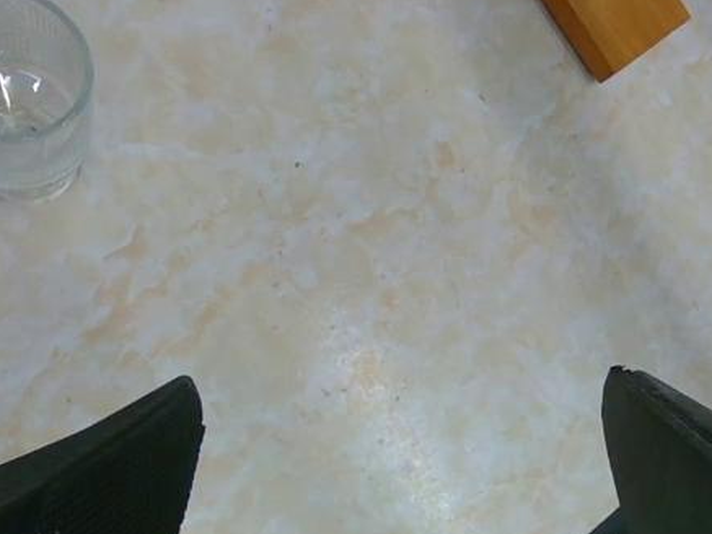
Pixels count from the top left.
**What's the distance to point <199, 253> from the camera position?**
0.418 metres

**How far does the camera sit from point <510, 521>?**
0.448 metres

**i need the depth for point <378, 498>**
0.422 metres

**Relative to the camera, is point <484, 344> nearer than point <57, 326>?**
no

